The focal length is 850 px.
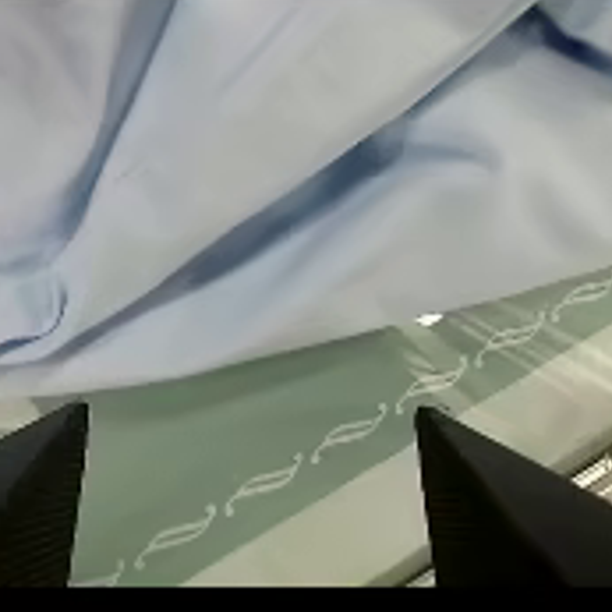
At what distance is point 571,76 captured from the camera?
0.296 m

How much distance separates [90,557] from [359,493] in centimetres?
9.9

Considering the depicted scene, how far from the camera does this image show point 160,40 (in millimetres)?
233

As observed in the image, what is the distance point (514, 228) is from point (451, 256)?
1.08 inches

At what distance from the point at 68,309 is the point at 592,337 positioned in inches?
8.08

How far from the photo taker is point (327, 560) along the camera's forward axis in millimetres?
322

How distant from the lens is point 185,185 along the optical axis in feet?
0.796

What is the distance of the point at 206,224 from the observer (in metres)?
0.248

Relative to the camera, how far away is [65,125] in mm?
232

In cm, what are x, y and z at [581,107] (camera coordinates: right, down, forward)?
(9.6, -6.9, 30.2)

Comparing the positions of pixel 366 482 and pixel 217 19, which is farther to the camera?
pixel 366 482

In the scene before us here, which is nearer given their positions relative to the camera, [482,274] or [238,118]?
[238,118]

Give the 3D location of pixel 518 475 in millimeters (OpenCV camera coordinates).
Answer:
(24, 19, 96)

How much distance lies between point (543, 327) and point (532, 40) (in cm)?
10.6

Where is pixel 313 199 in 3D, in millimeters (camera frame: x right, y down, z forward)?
(2, -34, 271)

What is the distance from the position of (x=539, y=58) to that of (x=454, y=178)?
0.162ft

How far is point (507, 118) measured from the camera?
29.1cm

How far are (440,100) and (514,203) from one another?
0.164 ft

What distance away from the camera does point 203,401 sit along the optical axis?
27.9cm

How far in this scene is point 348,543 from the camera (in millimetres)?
323
